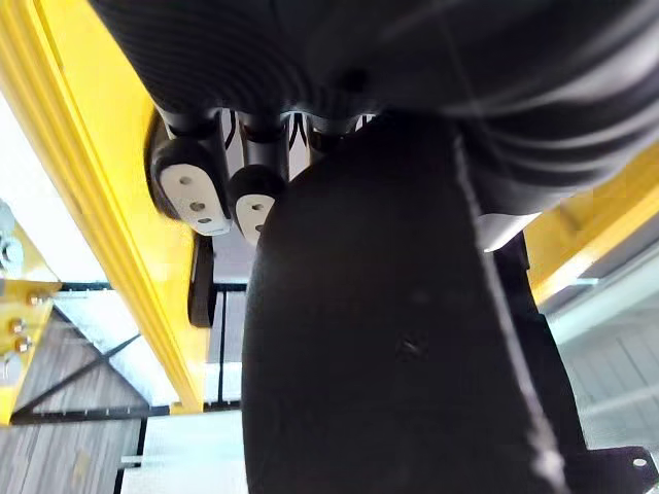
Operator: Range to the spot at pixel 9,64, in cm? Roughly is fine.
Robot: 22 cm.
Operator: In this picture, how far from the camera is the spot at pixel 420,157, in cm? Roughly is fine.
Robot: 7 cm.
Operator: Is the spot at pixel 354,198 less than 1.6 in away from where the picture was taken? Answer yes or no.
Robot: No.
